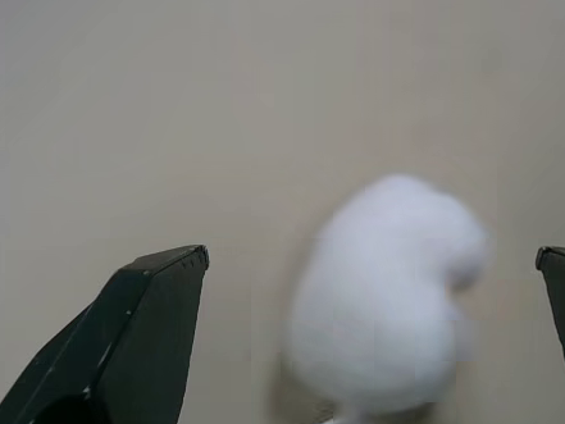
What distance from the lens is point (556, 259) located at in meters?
0.09

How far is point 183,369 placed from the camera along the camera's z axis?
8.7 cm

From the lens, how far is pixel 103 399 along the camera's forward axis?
0.06m

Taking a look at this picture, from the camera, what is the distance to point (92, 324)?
0.225 ft

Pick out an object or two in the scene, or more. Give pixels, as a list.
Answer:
- small white fluffy tag (384, 296)

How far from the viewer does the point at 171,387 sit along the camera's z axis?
80 mm

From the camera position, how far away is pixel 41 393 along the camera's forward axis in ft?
0.20
